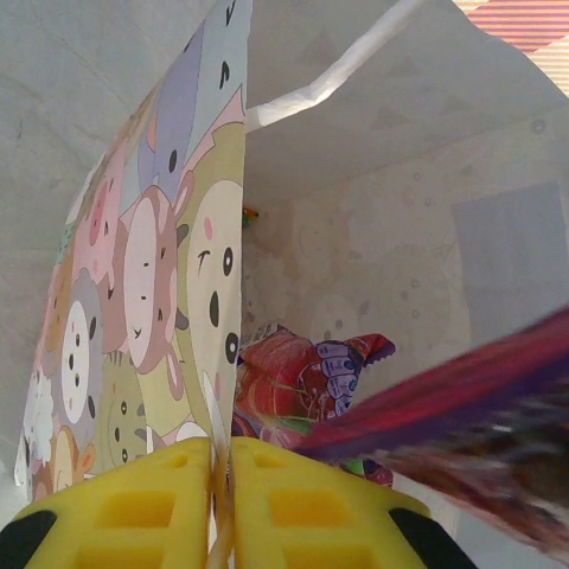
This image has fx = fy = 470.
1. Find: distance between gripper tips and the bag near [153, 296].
My estimate: 45 mm.
